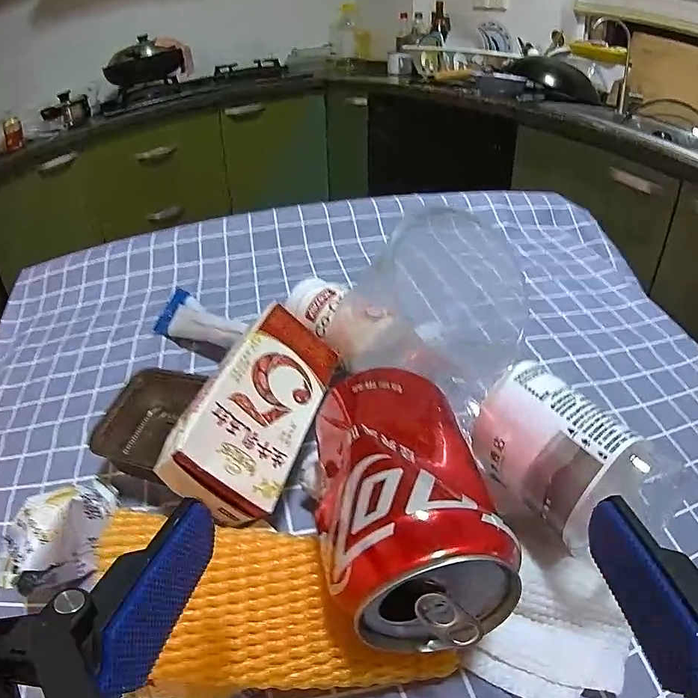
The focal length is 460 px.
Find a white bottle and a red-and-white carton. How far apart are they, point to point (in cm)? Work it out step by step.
White bottle: at (548, 447), depth ≈ 17.7 cm
Red-and-white carton: at (248, 424), depth ≈ 20.6 cm
Difference in the image plane ≈ 13.0 cm
Depth difference = 20.6 - 17.7 = 2.9 cm
Total distance = sqrt(difference in the image plane^2 + depth difference^2) = sqrt(13.0^2 + 2.9^2) = 13.3 cm
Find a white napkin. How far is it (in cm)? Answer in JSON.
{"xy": [556, 647], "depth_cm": 16.6}
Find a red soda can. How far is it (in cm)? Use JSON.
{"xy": [411, 506], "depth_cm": 13.1}
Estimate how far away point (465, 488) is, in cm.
14.6
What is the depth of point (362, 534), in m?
0.129
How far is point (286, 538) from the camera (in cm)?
17.4
